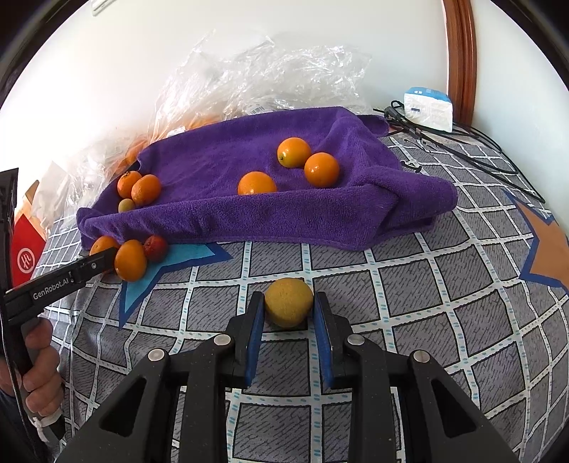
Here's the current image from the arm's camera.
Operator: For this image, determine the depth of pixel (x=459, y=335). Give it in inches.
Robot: ~3.4 in
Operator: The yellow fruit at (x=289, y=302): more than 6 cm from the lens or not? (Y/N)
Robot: Y
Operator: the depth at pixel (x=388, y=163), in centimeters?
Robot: ~18.1 cm
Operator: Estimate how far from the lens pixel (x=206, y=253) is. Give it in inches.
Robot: ~6.5 in
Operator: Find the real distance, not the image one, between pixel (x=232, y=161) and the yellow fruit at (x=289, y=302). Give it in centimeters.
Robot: ~20.7 cm
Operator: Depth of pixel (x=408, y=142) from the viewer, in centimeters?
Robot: ~23.1 cm
